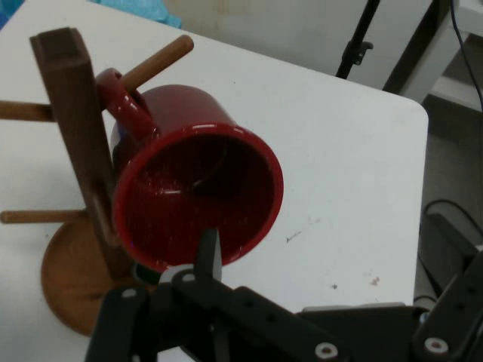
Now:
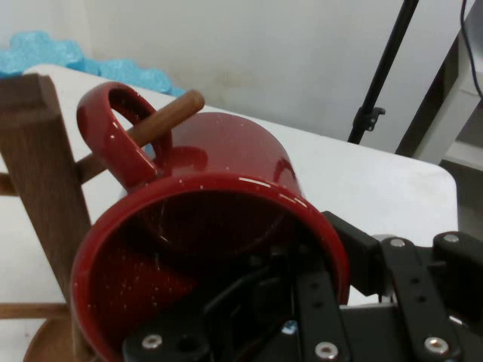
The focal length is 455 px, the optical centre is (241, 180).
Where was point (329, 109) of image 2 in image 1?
[322, 41]
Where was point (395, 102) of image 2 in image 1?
[385, 34]
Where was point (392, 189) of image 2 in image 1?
[370, 122]
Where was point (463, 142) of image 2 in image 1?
[448, 77]
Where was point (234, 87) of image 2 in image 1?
[229, 15]
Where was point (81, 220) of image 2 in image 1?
[101, 140]
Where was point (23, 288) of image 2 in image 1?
[39, 201]
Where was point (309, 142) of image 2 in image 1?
[297, 75]
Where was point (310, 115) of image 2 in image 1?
[303, 46]
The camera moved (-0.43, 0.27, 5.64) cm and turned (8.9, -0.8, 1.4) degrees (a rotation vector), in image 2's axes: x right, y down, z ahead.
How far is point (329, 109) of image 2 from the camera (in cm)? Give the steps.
In image 1: (322, 41)
Lens distortion: small
With the camera's turn undone = (322, 41) rotated by (-8.9, 0.8, -1.4) degrees = (323, 113)
Parallax in x = 323 - 329 = -6 px, too small to triangulate
Depth by eye ~ 109.4 cm
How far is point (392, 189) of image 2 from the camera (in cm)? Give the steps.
In image 1: (370, 122)
Lens distortion: small
With the camera's turn undone = (370, 122) rotated by (-8.9, 0.8, -1.4) degrees = (375, 190)
Parallax in x = 375 - 392 = -17 px
Pixels from centre = 375 - 241 = 134 px
Depth = (focal length * move right - pixels from centre * move ahead) / parallax = (455 * (-0.43) - 134 * 5.64) / (-17) = (-195.65 - 755.76) / (-17) = -951.41 / (-17) = 56.0 cm
